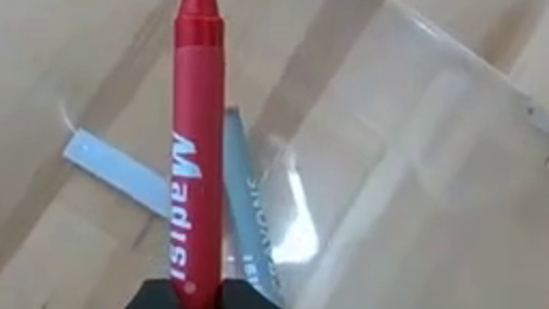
### I'd like to know which is nearer the camera: the red crayon near (191, 192) or the point at (39, 5).
the red crayon near (191, 192)

### Between the red crayon near (191, 192) and the point at (78, 207), how far is it?
0.092 m

### Depth estimate for the point at (511, 95), please.
0.226 m

### Give me the depth of the point at (254, 273).
0.186 m

### Say the depth of the point at (434, 262).
0.204 m

